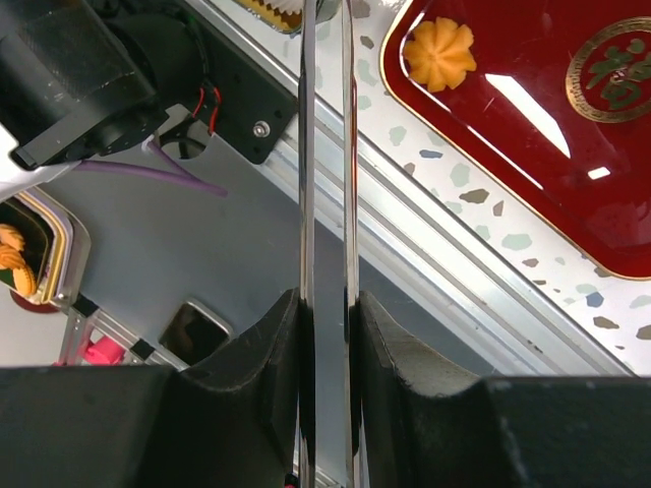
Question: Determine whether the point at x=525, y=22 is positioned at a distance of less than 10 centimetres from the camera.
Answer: no

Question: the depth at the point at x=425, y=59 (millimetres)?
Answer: Roughly 244 millimetres from the viewpoint.

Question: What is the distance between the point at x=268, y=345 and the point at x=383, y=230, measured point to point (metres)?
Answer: About 0.26 metres apart.

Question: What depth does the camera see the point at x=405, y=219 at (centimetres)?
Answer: That's 33 centimetres.

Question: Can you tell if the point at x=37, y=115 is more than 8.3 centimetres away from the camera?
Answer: yes

